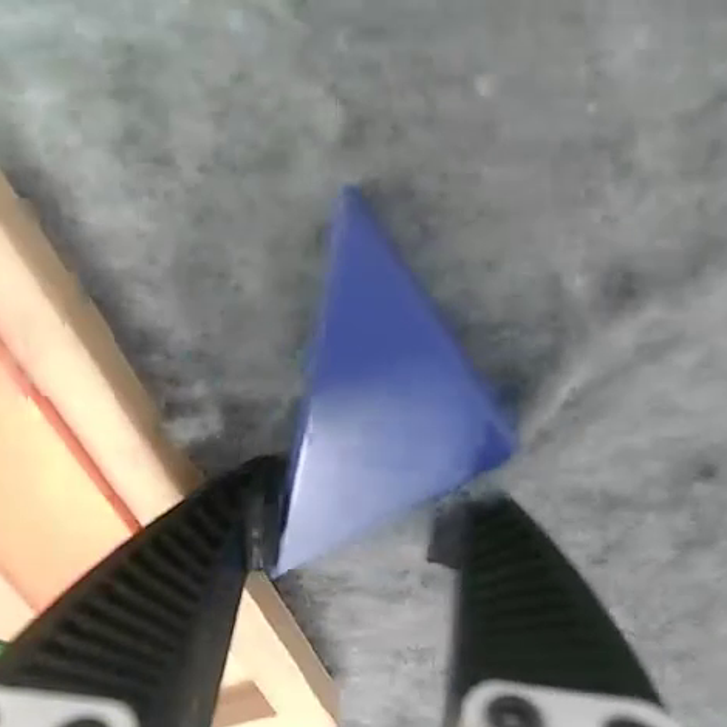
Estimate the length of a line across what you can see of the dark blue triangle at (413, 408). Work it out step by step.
Actual span ≈ 3.3 cm
Endpoints: (304, 380), (511, 433)
Span in pixels = sqrt((511 - 304)^2 + (433 - 380)^2) = 214 px
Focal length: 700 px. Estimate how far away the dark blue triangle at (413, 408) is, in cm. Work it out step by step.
Depth = focal length * actual span / span in pixels = 700 * 3.3 / 214 = 10.8 cm
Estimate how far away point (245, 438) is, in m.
0.12
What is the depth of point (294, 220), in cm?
10.1
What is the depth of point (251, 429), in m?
0.12
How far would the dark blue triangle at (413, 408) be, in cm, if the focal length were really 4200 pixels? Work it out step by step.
Depth = focal length * actual span / span in pixels = 4200 * 3.3 / 214 = 64.8 cm
